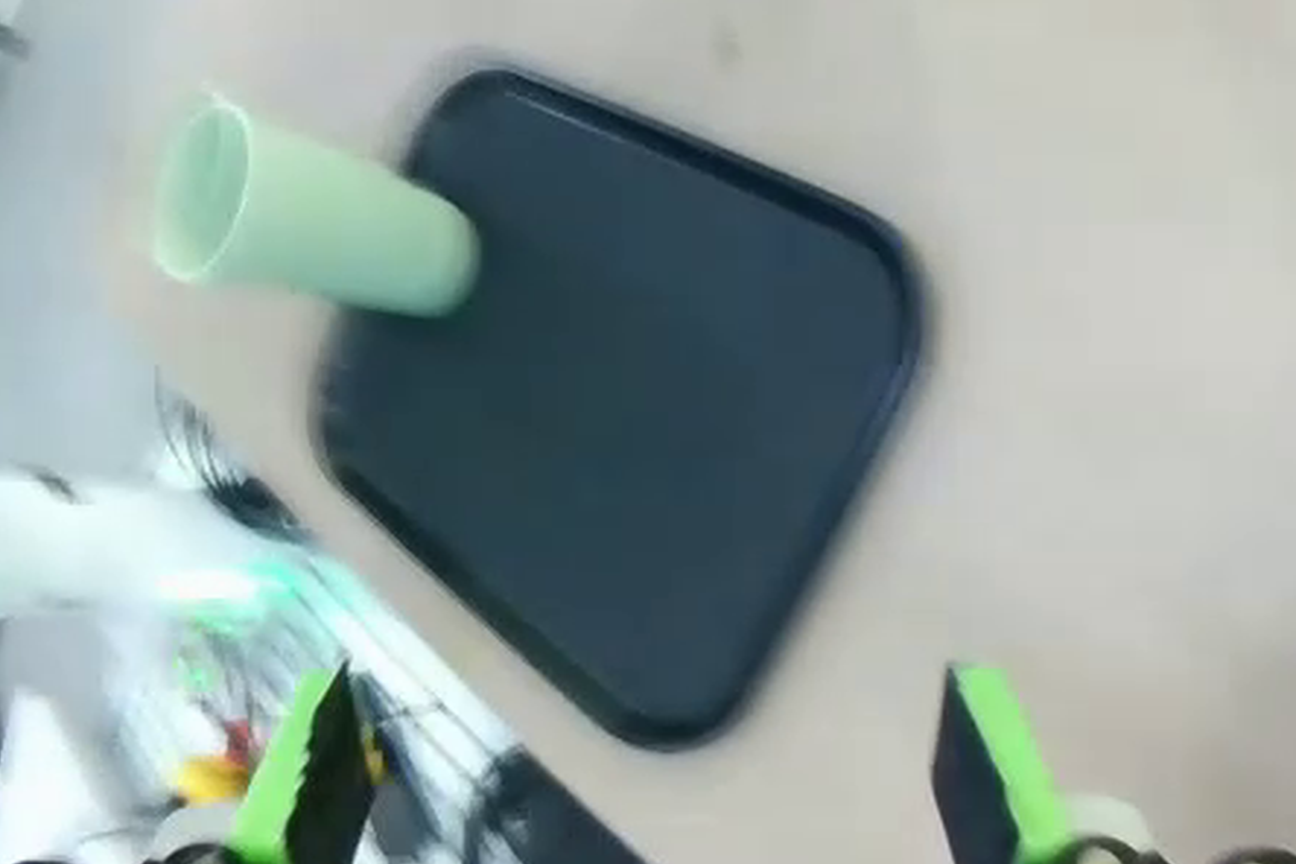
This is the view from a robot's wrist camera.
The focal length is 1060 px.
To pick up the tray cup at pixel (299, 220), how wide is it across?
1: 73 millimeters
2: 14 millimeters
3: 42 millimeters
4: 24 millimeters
1
